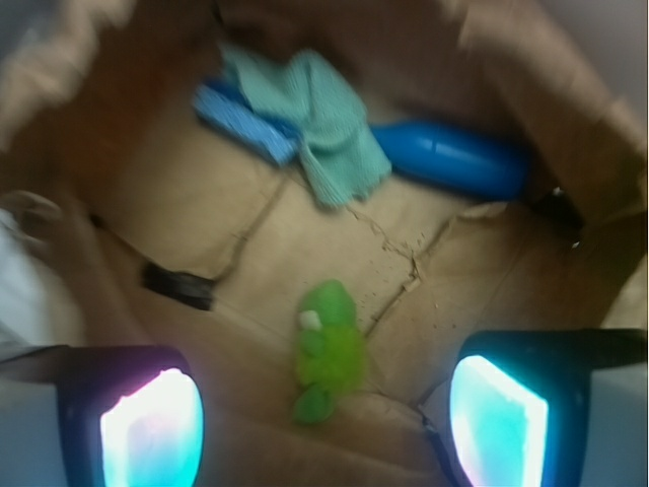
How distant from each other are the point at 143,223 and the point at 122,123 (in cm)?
6.6

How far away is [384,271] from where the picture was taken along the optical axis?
224mm

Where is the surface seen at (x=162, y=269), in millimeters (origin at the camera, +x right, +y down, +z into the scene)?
(-94, 14, 213)

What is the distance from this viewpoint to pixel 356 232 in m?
0.23

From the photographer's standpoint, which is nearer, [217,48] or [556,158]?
[556,158]

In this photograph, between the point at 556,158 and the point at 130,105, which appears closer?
the point at 556,158

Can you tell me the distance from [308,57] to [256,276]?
13.8 centimetres

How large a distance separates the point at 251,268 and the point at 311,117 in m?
0.10

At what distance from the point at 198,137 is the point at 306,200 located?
0.09m

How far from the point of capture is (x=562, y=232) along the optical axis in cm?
20.6

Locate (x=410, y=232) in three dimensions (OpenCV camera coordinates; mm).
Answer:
(68, -10, 223)

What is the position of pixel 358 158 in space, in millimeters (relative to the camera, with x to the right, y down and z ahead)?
(30, -54, 201)

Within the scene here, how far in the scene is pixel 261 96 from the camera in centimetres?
18.9

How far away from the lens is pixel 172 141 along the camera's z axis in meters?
0.22

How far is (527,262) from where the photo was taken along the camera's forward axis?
21.0cm

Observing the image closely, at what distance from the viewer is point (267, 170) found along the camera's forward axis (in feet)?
0.74

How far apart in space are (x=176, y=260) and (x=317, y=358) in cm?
11.0

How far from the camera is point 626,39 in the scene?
0.22 meters

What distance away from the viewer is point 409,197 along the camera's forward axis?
0.731 ft

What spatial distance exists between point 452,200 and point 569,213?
0.232 feet
